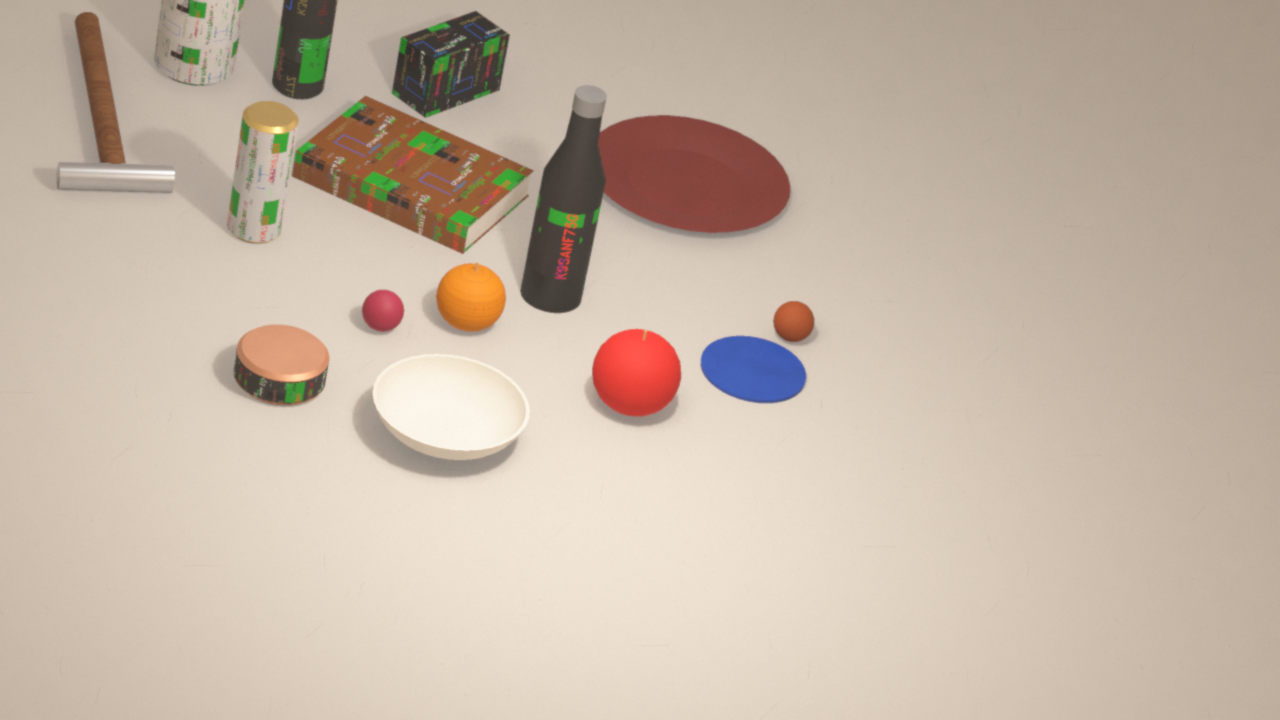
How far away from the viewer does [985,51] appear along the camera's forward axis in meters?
4.61

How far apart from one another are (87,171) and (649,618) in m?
0.76

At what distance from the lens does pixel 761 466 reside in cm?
393.3

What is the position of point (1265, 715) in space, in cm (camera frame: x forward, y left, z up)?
(376.5, -55.2, -31.4)

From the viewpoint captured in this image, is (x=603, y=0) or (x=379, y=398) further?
(x=603, y=0)

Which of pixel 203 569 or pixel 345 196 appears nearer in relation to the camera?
pixel 203 569

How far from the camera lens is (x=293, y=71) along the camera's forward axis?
4.27 m

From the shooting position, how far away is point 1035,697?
12.235 ft

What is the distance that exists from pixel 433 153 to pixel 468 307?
271 millimetres

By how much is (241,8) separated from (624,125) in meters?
0.41

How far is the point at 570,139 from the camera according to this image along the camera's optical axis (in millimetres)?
3980

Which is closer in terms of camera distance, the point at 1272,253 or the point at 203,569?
the point at 203,569

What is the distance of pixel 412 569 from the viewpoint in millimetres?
3722

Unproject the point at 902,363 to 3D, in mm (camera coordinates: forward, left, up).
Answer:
(4107, -253, -3)

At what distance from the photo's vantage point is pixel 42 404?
3819mm

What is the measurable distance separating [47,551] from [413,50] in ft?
2.75

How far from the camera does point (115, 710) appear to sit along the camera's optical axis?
3.50m

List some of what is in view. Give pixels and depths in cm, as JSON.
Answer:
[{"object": "hammer", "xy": [106, 130], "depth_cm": 414.6}, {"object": "plate", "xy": [691, 174], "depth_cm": 430.4}]
